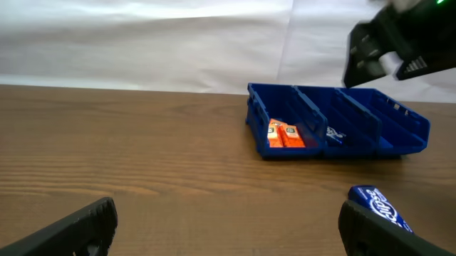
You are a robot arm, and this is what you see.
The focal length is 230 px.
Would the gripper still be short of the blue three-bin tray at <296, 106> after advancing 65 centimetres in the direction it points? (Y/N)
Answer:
N.
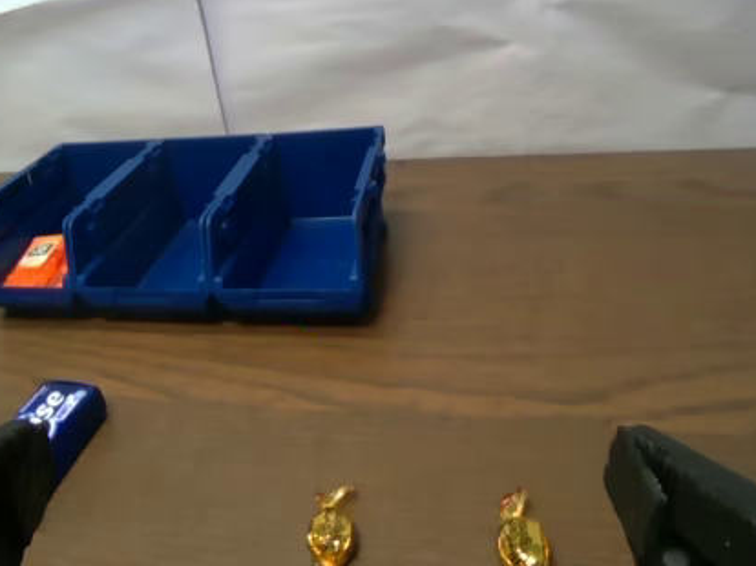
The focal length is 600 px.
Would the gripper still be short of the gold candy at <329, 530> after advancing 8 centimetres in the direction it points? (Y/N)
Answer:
Y.
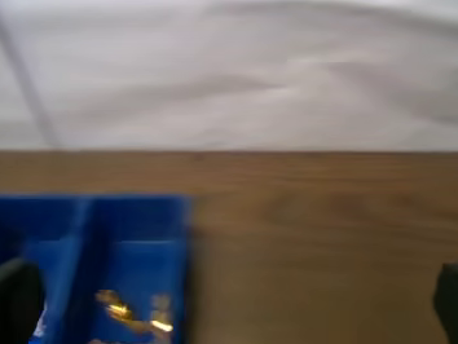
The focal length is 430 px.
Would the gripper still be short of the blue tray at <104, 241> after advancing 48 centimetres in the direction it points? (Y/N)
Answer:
N.
